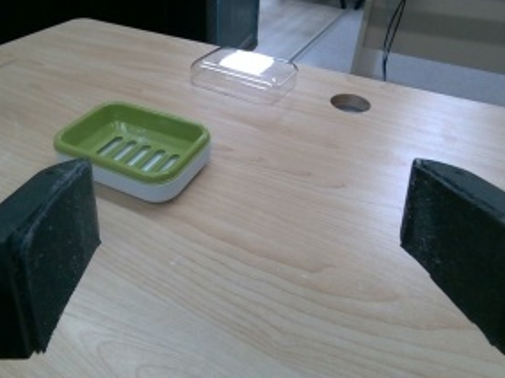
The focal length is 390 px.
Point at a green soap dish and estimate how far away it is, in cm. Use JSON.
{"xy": [146, 148], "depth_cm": 38.1}
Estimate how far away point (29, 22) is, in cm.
113.5
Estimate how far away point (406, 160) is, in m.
0.39
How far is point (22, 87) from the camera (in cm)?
50.8
